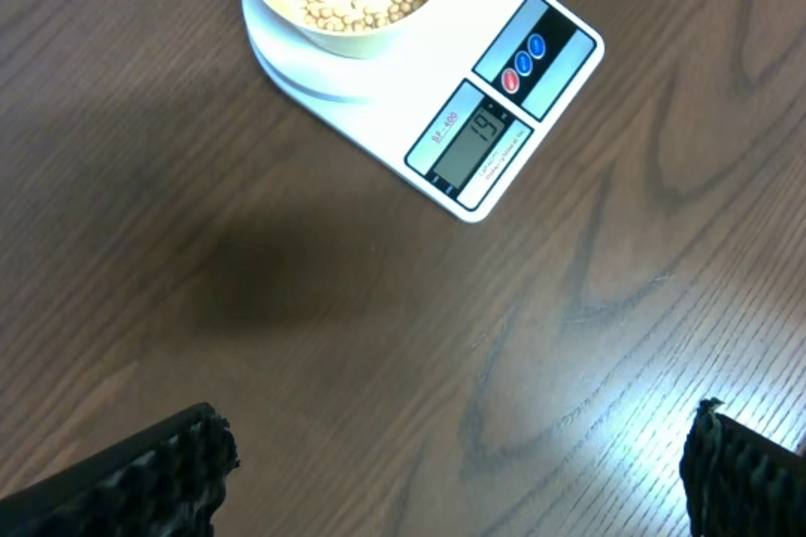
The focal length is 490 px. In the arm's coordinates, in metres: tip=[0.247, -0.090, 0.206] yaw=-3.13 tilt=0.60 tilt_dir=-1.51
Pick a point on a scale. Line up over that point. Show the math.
Scale: pixel (448, 106)
Spot straight below the gripper: (469, 369)
Error right in the image ≈ -0.014 m
Error up in the image ≈ 0.163 m
Image right, in the arm's axes = (cos(yaw), sin(yaw)) = (cos(-3.13), sin(-3.13)) = (-1.000, -0.012)
Image up, in the arm's axes = (-sin(yaw), cos(yaw)) = (0.012, -1.000)
Move = error right × image right + error up × image up = -0.014 × (-1.000, -0.012) + 0.163 × (0.012, -1.000) = (0.016, -0.163) m
Target = tip + move = (0.247, -0.090) + (0.016, -0.163) = (0.263, -0.253) m
Length of the move = √(0.016² + (-0.163)²) = 0.164 m
Lined up before the move (within 0.02 m)? 0.164 ≥ 0.02, so no
